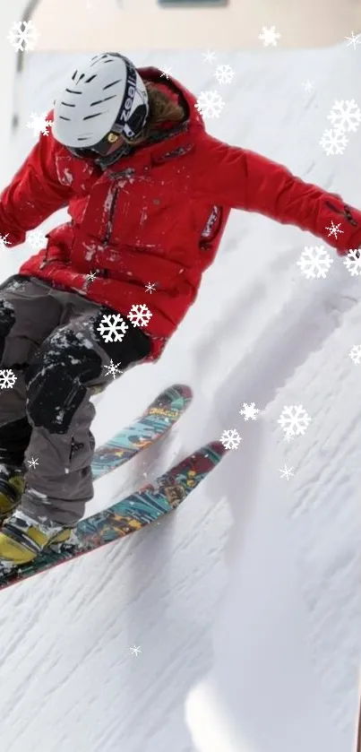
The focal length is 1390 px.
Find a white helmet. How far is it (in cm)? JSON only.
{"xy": [100, 105], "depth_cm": 332.5}
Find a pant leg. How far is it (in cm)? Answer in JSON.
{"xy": [70, 411], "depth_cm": 345.3}
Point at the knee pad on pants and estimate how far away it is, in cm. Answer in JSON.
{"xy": [59, 380], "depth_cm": 343.1}
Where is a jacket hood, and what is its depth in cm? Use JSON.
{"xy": [174, 91], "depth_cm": 348.9}
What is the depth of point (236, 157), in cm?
347.6
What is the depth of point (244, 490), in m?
4.036
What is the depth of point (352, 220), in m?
3.355
